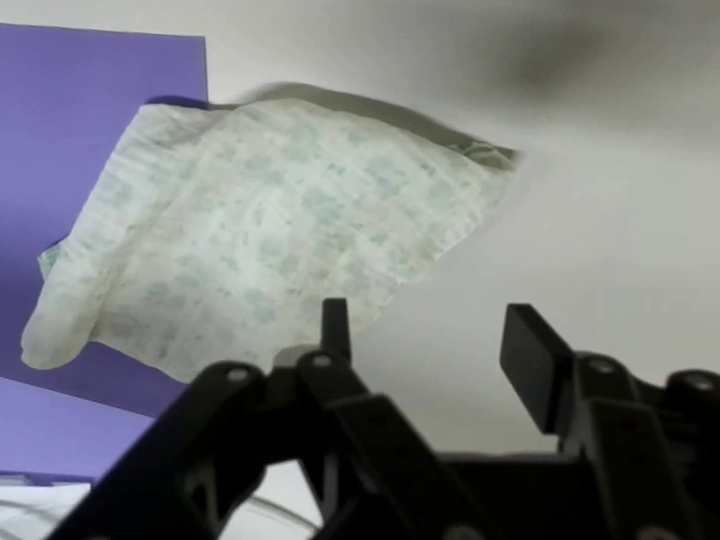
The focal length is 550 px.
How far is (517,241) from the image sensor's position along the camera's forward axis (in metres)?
0.366

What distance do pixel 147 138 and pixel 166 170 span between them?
0.020 m

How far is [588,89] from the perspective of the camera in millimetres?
333

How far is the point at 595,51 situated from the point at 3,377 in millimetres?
425

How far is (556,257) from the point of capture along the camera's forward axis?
1.226 feet

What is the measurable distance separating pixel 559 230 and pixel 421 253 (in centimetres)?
9.5

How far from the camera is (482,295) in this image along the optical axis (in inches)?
14.92

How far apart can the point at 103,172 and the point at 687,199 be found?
363mm

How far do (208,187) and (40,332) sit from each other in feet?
0.455

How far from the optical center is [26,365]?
35.7 centimetres

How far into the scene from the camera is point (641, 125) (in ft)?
1.132

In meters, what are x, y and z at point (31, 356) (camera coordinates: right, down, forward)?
(-0.208, 0.055, 0.337)

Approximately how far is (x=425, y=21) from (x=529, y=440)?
313mm

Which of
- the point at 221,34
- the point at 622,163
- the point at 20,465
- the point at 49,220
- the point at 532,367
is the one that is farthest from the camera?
the point at 20,465

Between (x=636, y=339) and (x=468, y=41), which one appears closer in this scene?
(x=468, y=41)

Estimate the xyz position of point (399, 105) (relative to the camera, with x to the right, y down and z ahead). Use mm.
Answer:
(23, -96, 322)

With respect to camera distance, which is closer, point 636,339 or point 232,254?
point 232,254

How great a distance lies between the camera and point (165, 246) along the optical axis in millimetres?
333

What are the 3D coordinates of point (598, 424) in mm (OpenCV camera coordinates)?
(41, 27, 98)

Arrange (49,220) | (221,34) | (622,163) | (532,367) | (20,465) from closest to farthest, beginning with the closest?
(532,367) < (221,34) < (49,220) < (622,163) < (20,465)

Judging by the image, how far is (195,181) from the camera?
1.047 feet

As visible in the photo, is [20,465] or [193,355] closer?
[193,355]

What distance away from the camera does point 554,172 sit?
0.350m
